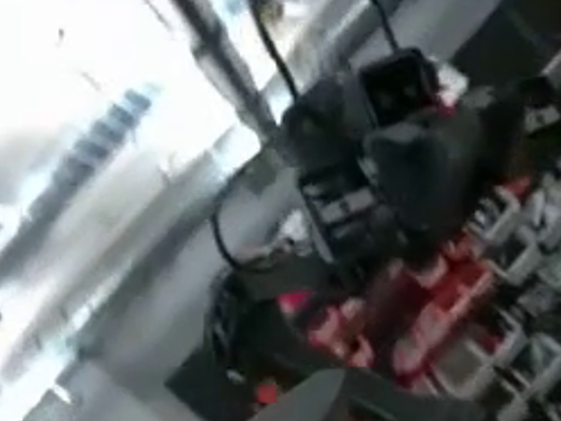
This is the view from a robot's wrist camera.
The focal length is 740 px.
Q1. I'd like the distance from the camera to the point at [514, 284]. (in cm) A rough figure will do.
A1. 227

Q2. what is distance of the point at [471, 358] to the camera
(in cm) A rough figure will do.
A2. 228

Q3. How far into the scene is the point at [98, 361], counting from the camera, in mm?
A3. 4560

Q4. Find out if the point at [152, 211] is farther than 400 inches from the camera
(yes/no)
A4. no

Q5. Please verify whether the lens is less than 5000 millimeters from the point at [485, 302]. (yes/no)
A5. yes

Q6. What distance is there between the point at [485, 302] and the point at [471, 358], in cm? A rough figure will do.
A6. 19

